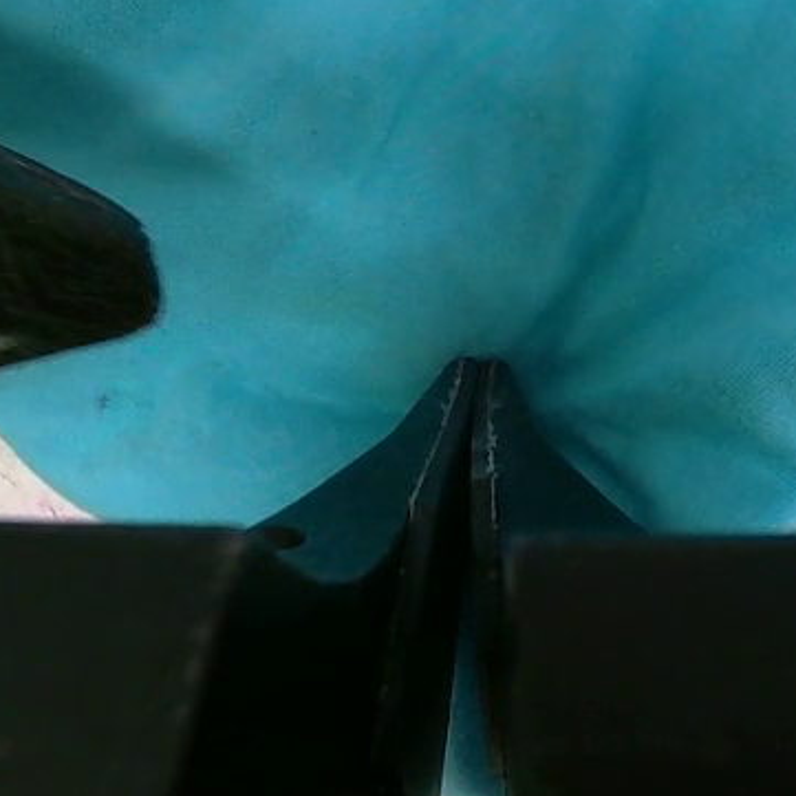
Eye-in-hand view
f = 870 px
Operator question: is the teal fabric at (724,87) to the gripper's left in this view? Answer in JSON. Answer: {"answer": false}
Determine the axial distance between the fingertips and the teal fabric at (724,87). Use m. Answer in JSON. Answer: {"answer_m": 0.014}
